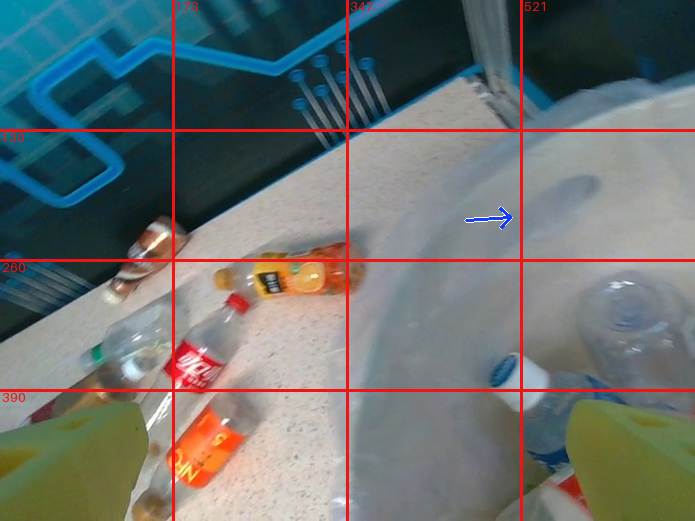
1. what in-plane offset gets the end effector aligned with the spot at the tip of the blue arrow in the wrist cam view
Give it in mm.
I'd say 73 mm right and 5 mm up.
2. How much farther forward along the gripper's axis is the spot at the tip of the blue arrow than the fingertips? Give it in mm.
118 mm in the pointing direction.
